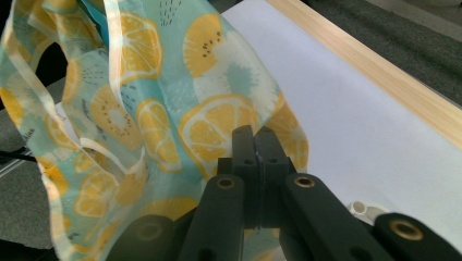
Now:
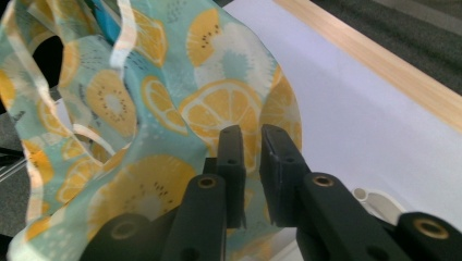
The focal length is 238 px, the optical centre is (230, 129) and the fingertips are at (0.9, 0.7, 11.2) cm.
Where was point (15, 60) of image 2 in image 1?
[19, 78]
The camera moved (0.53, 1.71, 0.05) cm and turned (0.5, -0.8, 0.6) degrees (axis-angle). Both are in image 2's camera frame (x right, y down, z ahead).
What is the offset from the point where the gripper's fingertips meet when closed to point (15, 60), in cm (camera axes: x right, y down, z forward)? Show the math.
Same point in image 1: (19, 78)
Lens distortion: small
Without the rotation = (19, 78) rotated by (-0.5, 0.8, -0.6) degrees = (25, 83)
Parallax in y = 83 − 60 = 23 px
Pixels from centre = 83 − 129 = -46 px
Depth = (focal length × move down − pixels from centre × move ahead) / parallax = (238 × 1.71 − (-46) × 0.05) / 23 = (406.98 − (-2.3)) / 23 = 409.28 / 23 = 17.8 cm
Right of the camera ≈ -16.2 cm
Down from the camera ≈ -5.3 cm
Offset = (right, down, depth) − fingertips = (-16.2, -5.3, 17.8) − (0.9, 0.7, 11.2) = (-17.1, -6.0, 6.6) cm
Between the fingers? no
